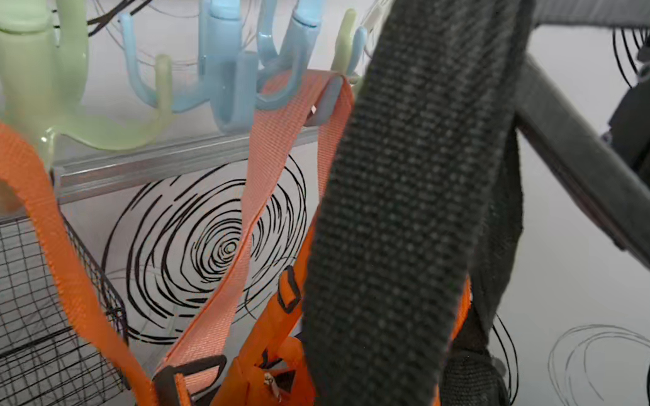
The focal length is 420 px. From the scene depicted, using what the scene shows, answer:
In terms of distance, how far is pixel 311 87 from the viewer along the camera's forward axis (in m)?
0.192

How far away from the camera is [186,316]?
0.676m

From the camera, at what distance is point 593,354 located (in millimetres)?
616

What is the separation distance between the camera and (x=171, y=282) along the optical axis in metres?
0.626

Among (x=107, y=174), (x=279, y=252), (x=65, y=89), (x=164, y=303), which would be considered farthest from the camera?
(x=279, y=252)

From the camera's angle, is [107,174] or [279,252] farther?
[279,252]

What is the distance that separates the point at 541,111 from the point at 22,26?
0.461 ft

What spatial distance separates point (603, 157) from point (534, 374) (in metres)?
0.729

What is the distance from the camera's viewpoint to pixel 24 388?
0.549 meters

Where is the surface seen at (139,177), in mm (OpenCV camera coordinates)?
(-206, -30, 495)

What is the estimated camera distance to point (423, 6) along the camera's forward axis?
2.58 inches

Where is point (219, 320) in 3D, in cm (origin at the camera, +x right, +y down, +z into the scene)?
(-5.6, 5.8, 24.5)

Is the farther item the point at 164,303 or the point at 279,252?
the point at 279,252

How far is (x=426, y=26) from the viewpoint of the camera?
65 mm

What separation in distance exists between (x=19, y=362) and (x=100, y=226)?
0.166m

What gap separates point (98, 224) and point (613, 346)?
2.279 ft

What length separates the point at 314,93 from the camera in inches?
7.57

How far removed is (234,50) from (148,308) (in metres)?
0.538

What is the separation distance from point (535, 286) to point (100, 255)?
0.614m

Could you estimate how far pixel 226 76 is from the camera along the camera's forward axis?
6.40 inches

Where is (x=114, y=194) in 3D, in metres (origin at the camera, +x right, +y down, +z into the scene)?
(-0.237, -0.012, 0.507)

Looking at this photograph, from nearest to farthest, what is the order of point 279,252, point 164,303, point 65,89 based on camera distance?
point 65,89 → point 164,303 → point 279,252
